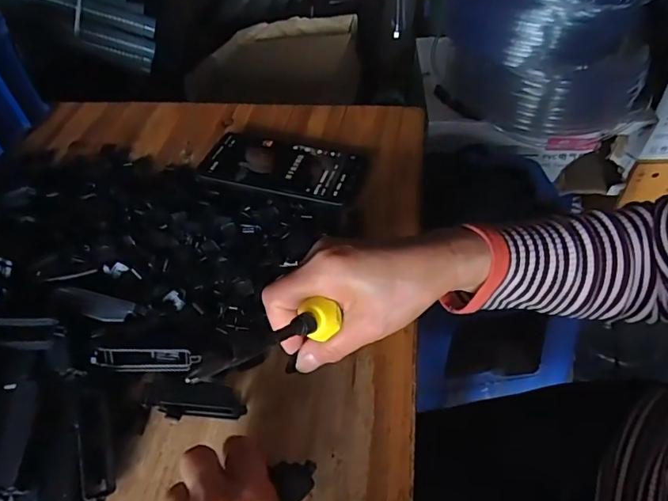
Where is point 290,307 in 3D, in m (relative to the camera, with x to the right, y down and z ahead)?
(-0.026, 0.034, 0.285)

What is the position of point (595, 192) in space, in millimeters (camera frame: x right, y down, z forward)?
(564, -125, 1023)

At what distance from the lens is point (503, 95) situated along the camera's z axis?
34.01 inches

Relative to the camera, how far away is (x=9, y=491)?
28.7 centimetres

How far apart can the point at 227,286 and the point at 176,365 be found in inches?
2.84

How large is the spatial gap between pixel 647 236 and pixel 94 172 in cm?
50.6

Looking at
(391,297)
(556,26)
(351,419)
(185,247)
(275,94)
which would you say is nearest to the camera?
(391,297)

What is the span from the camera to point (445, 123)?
905 mm

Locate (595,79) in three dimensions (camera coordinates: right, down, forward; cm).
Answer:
(45.2, -29.5, 81.4)

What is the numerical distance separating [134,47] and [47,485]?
2.383 feet

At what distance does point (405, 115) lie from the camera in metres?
0.554

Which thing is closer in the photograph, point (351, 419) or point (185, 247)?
point (351, 419)

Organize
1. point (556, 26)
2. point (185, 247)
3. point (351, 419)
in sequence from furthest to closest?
point (556, 26), point (185, 247), point (351, 419)

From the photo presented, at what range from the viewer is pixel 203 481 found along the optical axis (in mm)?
241

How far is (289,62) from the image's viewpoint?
1.102 meters

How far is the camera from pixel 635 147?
3.130 ft

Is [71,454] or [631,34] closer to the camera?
[71,454]

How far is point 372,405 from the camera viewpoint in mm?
329

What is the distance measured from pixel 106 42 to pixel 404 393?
2.554 feet

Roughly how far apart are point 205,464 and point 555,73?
0.823m

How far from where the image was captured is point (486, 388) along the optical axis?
3.061ft

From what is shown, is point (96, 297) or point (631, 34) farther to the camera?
point (631, 34)

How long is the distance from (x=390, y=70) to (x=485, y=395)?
757 mm
